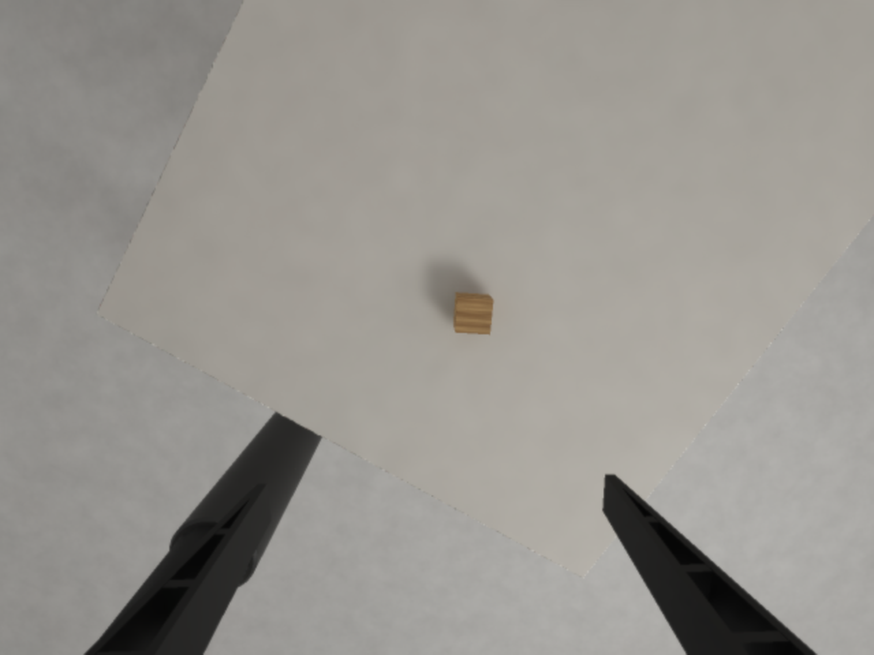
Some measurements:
**Question:** What left/right and up/down correction puts the cube @ x=473, y=313 dead ahead of the jaws?
**Answer:** right 36 mm, up 1 mm

**Question:** For alignment with pixel x=508, y=483, what lateral step should the arm take?
**Answer:** right 79 mm

**Question:** Quick check: fingertips to pixel x=596, y=360, along the approach axis, how far?
**Answer:** 304 mm

